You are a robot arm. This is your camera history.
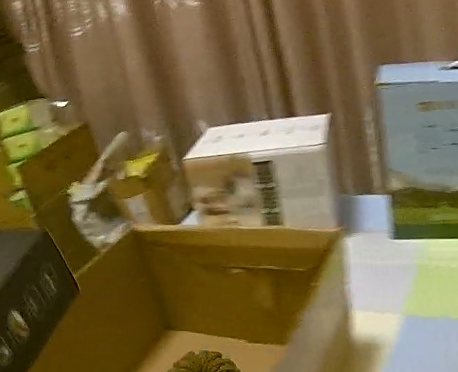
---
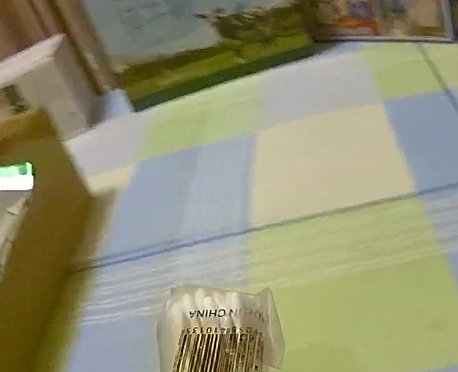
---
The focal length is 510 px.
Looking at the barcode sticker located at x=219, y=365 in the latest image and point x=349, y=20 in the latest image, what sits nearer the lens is the barcode sticker located at x=219, y=365 in the latest image.
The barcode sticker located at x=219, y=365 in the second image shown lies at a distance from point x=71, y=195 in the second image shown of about 42 centimetres.
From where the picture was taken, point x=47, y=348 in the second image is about 39 centimetres away.
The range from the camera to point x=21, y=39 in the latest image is 164 centimetres.
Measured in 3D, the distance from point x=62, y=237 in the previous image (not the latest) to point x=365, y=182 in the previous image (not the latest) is 95 centimetres.
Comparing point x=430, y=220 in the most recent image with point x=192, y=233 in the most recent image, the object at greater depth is point x=192, y=233 in the most recent image.
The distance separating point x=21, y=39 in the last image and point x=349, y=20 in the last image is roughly 132 centimetres.
